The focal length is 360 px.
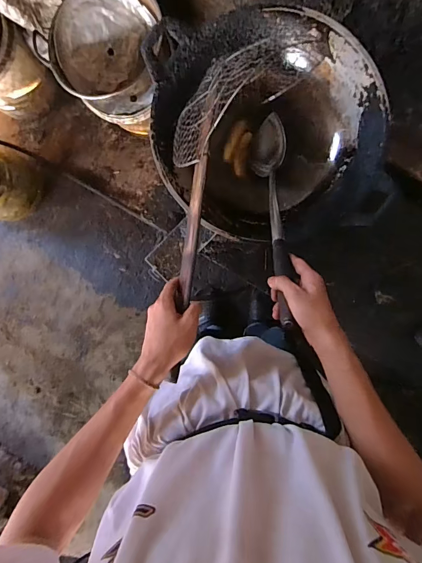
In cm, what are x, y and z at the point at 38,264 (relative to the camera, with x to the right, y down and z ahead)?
(-79.4, -8.0, 166.8)

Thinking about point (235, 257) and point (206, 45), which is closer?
point (206, 45)

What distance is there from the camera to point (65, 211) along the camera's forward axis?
163.1 centimetres

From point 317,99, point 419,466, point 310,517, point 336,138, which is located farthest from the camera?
point 317,99

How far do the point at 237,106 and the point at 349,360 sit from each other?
0.579 m

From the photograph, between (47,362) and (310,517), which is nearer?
(310,517)

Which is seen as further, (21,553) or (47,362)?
(47,362)

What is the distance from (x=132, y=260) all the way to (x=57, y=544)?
1.283 metres

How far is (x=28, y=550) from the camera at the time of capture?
12.94 inches

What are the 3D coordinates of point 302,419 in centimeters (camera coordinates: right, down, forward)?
(11.9, 17.8, 47.0)

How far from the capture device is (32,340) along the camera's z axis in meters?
1.722

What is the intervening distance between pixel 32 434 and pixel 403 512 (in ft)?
6.180

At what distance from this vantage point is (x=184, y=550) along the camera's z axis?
0.256 metres

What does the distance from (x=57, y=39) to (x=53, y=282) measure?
38.40 inches

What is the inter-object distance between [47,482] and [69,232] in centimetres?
137.8

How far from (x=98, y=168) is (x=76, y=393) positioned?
104.5cm

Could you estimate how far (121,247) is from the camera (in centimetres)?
160.9

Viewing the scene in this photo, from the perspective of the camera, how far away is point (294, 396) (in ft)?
1.574

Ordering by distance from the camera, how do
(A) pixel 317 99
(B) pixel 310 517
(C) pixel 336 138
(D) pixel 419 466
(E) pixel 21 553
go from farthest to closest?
(A) pixel 317 99, (C) pixel 336 138, (D) pixel 419 466, (E) pixel 21 553, (B) pixel 310 517

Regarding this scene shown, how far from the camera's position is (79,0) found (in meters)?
1.051

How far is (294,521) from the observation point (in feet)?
0.889

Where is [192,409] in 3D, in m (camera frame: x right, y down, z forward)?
(-0.025, 0.167, 0.474)

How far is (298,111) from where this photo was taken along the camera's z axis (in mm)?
794
